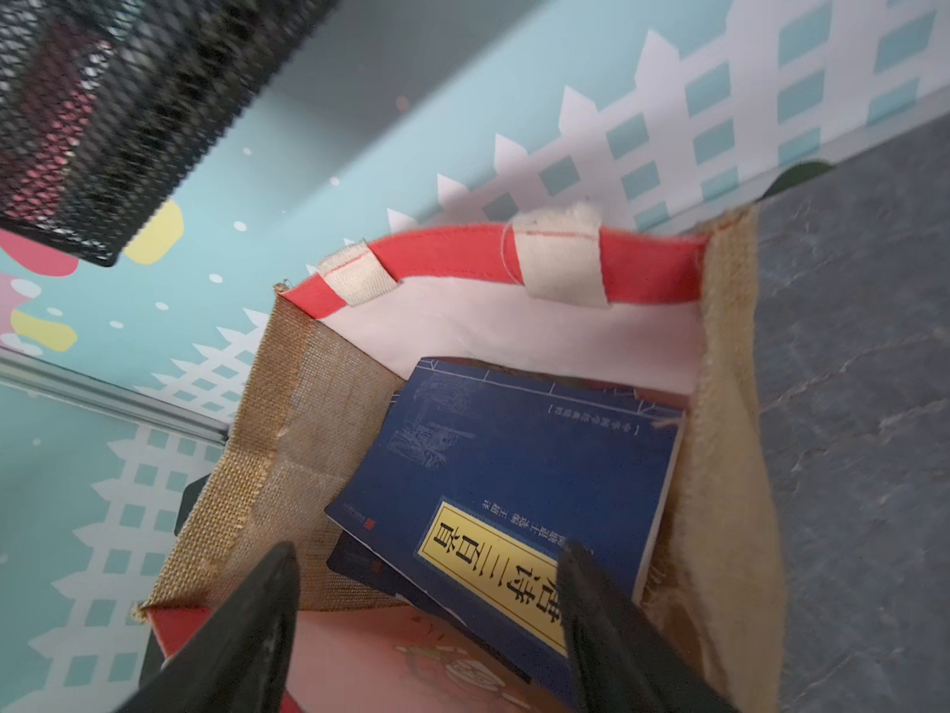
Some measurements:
[INFO] EE-frame delta to the canvas bag at (x=548, y=293) (cm; count right and down and forward as positive): 5, -3, 10
[INFO] side offset from the fingertips to the blue book at (x=508, y=464) (cm; positive means right): 5
[INFO] the blue book at (x=508, y=464) depth along approach from fingertips (cm): 12
